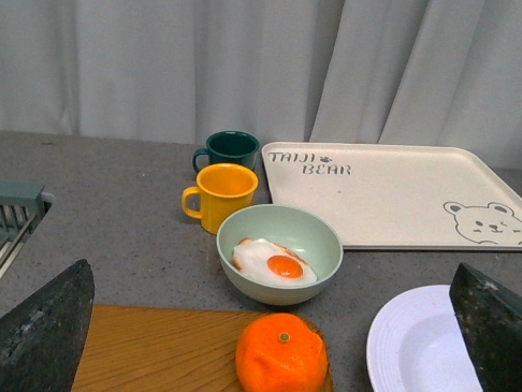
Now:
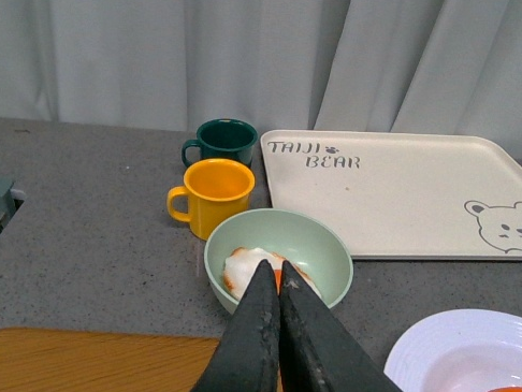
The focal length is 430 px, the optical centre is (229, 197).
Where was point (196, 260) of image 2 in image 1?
[207, 250]
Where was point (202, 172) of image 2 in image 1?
[212, 174]
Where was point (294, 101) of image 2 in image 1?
[291, 116]
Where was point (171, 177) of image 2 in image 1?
[182, 183]
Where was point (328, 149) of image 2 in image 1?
[322, 159]
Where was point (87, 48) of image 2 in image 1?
[108, 70]
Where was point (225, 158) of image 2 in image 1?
[231, 163]
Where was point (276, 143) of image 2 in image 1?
[276, 153]
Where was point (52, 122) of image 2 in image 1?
[73, 136]
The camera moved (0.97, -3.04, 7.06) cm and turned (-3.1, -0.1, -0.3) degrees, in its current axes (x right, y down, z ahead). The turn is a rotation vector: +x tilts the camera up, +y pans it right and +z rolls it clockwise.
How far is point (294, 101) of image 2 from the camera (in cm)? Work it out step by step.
Match in image 1: (291, 116)
Lens distortion: small
With the camera's turn undone = (291, 116) rotated by (3.1, 0.1, 0.3) degrees = (293, 92)
Disparity in y = 92 - 101 = -9 px, too small to triangulate
Depth ~ 64.1 cm
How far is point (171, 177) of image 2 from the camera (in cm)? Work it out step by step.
Match in image 1: (182, 183)
Lens distortion: small
With the camera's turn undone = (182, 183) rotated by (3.1, 0.1, 0.3) degrees = (183, 159)
Disparity in y = 159 - 177 = -18 px
Pixels from centre = 159 - 197 = -38 px
Depth = (focal length * move down - pixels from centre * move ahead) / disparity = (430 * (-3.04) - (-38) * 7.06) / (-18) = (-1307.2 - (-268.28)) / (-18) = -1038.92 / (-18) = 57.7 cm
